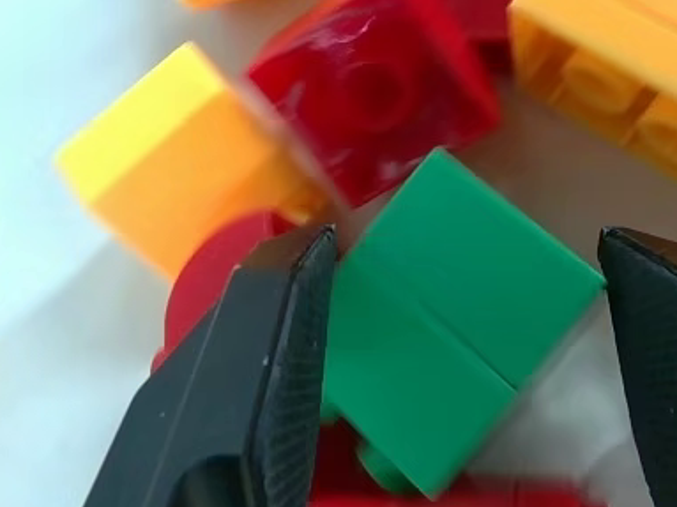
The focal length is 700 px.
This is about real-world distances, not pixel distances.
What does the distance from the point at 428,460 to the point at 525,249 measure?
0.030m

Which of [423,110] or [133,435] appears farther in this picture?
[423,110]

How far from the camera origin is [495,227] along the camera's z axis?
0.309 ft

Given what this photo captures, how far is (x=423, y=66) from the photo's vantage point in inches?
4.16

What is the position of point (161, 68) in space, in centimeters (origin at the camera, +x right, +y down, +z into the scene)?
(-2.9, -3.1, 11.7)

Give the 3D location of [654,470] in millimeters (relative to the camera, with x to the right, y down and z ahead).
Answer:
(40, 28, 87)

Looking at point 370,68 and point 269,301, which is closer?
point 269,301

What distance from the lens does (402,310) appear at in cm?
9.6

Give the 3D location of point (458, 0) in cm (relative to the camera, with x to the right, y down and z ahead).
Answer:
(2.0, -4.3, 11.4)

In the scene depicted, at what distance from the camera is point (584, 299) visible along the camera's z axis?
8.7 centimetres

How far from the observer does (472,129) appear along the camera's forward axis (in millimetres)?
108

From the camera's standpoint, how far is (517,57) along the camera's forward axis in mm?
110

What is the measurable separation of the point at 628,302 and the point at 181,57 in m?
0.081

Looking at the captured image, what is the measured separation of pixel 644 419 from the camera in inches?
3.63

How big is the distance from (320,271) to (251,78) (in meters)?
0.035

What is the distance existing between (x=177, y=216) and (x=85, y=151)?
0.059ft

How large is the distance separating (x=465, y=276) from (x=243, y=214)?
0.136 ft

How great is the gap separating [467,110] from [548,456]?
56mm

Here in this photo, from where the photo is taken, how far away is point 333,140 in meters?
0.111

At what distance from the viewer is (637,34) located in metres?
0.093
